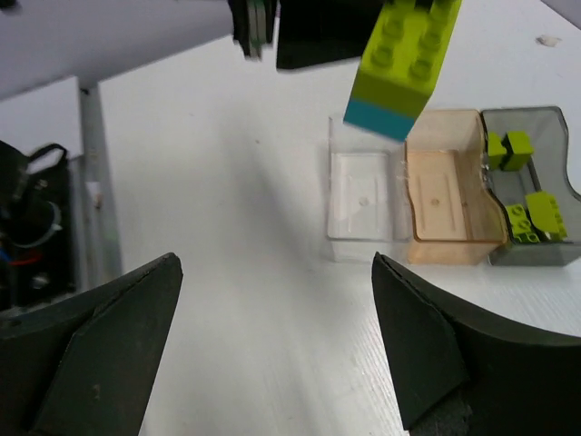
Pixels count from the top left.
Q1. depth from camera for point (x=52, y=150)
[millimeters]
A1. The camera is 526 mm from point (x=52, y=150).

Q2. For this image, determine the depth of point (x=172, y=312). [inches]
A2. The camera is 5.6 in from point (x=172, y=312).

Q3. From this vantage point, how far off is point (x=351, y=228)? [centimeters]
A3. I'd estimate 40.9 cm.

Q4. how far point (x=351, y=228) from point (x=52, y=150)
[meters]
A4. Straight line: 0.458 m.

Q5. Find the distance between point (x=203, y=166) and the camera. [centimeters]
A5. It's 48.1 cm away.

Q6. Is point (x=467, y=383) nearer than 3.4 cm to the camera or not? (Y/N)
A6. N

